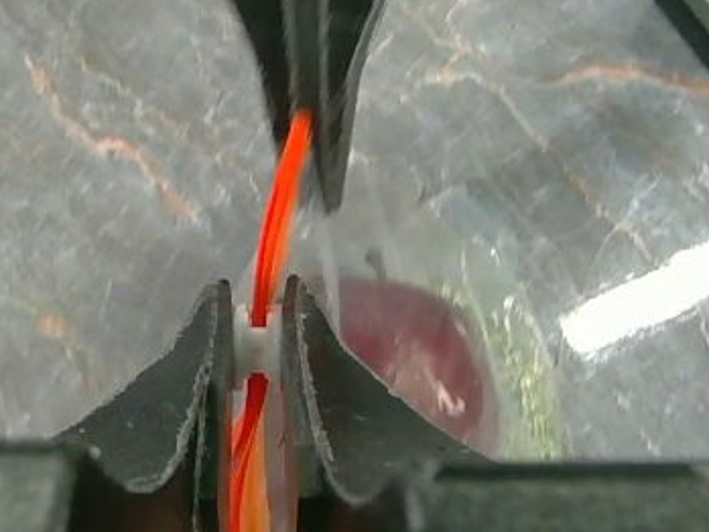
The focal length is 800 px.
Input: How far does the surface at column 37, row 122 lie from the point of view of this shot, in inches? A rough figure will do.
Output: It's 19 in away.
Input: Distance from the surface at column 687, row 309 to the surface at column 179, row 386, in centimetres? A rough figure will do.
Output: It's about 32 cm.
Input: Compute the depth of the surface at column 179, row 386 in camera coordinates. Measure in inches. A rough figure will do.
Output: I'd say 4 in.
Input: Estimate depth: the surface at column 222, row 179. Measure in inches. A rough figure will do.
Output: Estimated at 17 in.
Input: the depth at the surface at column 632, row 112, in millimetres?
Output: About 398 mm from the camera.
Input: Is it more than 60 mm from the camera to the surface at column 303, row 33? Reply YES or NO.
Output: YES
